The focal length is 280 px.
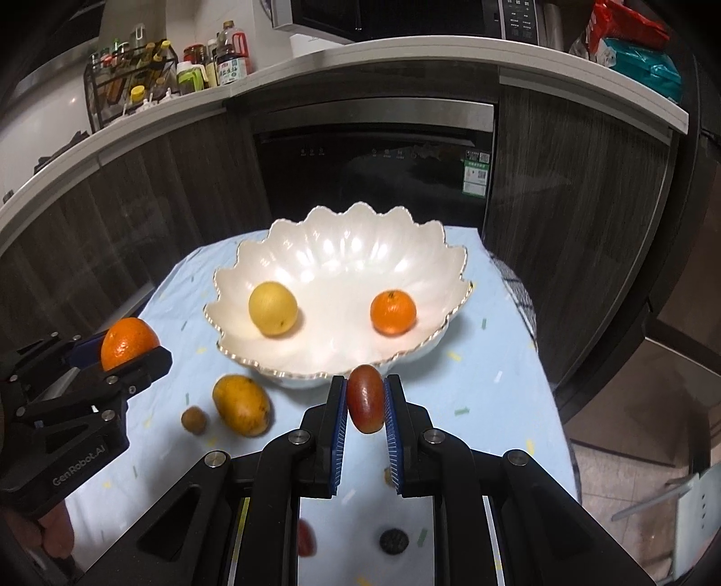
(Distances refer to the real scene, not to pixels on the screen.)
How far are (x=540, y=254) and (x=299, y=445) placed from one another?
1.751 feet

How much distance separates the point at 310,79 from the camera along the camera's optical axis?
41.8 cm

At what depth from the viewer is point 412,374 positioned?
10.23 inches

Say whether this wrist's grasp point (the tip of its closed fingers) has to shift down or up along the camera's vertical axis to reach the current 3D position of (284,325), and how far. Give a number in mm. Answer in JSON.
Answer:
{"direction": "up", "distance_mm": 22}

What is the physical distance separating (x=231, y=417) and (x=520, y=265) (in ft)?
1.758

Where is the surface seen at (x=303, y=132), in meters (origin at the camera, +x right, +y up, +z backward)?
(-0.138, 0.401, -0.523)

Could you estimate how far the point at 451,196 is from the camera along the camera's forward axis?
47.4 cm

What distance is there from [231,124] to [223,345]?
662 millimetres

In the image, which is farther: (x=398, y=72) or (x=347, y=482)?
(x=398, y=72)

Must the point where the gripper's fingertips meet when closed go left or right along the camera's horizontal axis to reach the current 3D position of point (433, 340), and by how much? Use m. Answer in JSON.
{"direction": "right", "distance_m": 0.050}

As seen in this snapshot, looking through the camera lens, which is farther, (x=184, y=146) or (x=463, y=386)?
(x=184, y=146)

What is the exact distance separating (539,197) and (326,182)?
45.3cm

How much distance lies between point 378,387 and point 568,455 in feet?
0.669

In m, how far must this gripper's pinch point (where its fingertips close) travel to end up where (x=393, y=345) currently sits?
0.149

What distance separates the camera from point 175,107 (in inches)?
15.12

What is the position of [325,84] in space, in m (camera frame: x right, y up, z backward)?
(-0.078, 0.450, -0.417)

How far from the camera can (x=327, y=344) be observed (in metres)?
0.289

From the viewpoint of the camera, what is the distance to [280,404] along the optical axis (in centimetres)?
24.8

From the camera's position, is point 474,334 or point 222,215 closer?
point 474,334

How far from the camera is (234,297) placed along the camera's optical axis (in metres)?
0.304

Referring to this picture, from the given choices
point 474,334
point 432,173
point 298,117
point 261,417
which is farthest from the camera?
point 298,117

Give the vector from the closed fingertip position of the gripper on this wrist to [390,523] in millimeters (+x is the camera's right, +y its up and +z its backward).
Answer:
(18, -122, -34)

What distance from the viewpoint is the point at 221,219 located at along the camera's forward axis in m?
0.660

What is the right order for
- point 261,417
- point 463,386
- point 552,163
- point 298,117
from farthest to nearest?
1. point 298,117
2. point 552,163
3. point 463,386
4. point 261,417

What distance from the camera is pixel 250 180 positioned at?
0.687 meters

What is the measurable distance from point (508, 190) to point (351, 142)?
0.319 metres

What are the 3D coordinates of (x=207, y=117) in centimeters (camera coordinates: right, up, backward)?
(-38.9, 48.1, -48.6)
